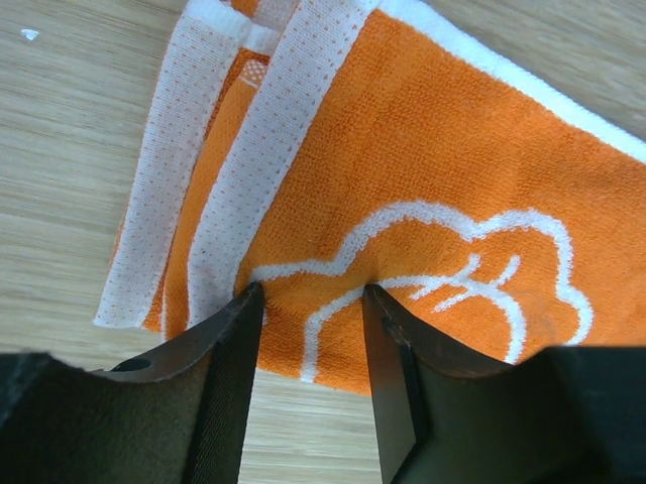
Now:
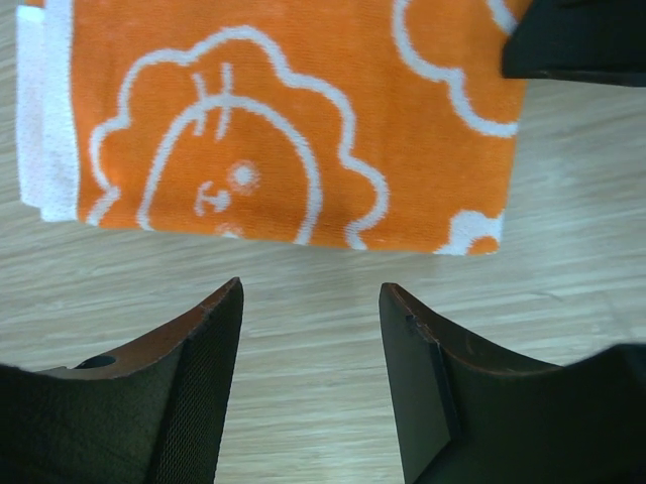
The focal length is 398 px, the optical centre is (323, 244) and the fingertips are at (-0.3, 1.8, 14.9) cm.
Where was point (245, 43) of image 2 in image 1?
[545, 240]
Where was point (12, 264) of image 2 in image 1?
out of view
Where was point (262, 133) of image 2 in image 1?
[489, 321]
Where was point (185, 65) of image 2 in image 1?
[468, 240]
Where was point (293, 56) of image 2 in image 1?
[578, 269]
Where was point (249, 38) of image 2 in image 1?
[552, 236]
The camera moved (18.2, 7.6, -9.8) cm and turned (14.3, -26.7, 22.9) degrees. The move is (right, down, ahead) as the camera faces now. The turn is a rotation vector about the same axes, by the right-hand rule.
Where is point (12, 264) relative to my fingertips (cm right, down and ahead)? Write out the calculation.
In image 1: out of view, so can't triangulate
Depth by eye ≈ 26.0 cm
Right of the camera ≈ -20.7 cm
Down from the camera ≈ 1.4 cm
From the fingertips = (right, down, depth) − fingertips = (-20.7, 1.4, 26.0) − (-0.3, 1.8, 14.9) = (-20.4, -0.4, 11.1) cm
Would closing now pinch that exact spot? no
